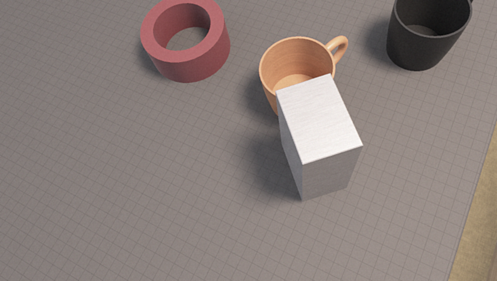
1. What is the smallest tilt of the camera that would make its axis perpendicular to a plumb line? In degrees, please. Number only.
66
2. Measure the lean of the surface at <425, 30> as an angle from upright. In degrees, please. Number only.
89
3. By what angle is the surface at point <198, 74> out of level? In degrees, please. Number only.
90
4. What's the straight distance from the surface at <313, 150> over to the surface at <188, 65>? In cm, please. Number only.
22.8
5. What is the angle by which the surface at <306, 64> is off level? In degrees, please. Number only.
83
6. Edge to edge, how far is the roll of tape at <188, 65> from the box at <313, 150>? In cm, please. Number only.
13.8
